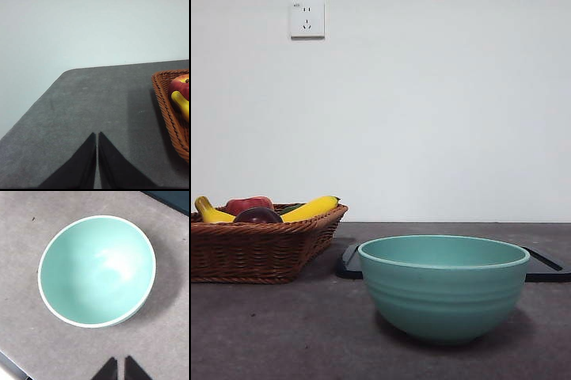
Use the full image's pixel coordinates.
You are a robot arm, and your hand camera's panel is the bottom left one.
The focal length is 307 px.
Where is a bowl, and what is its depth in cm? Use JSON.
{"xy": [97, 270], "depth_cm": 36.2}
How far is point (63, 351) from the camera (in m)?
0.34
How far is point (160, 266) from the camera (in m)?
0.35
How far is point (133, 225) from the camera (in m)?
0.31
